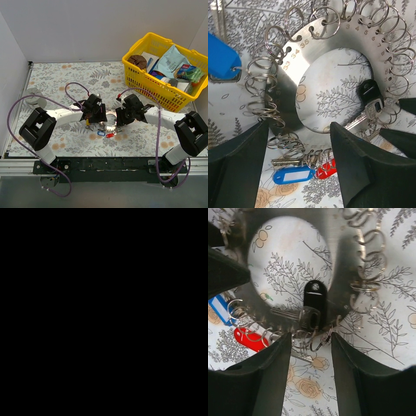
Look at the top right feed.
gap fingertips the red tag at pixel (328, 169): 9.3 centimetres.
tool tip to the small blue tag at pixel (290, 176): 7.4 centimetres.
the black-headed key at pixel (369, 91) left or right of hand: Right.
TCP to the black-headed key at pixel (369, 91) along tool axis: 4.0 centimetres.
